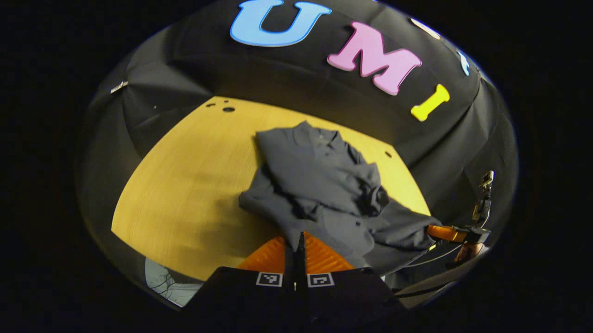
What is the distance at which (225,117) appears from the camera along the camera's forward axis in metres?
0.49

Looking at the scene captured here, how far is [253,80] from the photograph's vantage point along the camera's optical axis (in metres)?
0.50

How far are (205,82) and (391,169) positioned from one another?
3.332 ft

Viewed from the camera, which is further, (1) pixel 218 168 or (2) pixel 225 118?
(2) pixel 225 118

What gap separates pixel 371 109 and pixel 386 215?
52.1cm

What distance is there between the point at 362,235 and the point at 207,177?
39.9 centimetres

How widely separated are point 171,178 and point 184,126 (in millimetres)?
262

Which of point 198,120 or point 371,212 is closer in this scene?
point 371,212

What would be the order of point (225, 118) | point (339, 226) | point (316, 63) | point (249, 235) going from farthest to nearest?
point (225, 118) > point (316, 63) > point (339, 226) > point (249, 235)

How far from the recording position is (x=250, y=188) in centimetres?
31.2

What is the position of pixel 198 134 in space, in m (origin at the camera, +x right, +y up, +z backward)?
(-0.314, 0.129, -0.393)

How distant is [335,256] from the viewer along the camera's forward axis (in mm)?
90

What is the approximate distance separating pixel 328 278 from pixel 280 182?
0.26m

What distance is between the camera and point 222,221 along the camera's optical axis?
0.817 ft

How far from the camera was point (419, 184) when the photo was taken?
684mm

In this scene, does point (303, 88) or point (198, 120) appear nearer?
point (198, 120)

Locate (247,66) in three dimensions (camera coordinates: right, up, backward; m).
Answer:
(-0.192, 0.462, -0.422)

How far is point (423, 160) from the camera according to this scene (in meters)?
0.73

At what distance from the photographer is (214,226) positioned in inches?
9.31

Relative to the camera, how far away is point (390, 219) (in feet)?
1.09

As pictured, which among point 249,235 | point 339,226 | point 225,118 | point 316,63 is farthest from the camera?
point 225,118

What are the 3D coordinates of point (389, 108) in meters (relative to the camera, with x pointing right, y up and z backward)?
(0.428, 0.321, -0.528)

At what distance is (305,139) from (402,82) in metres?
0.51
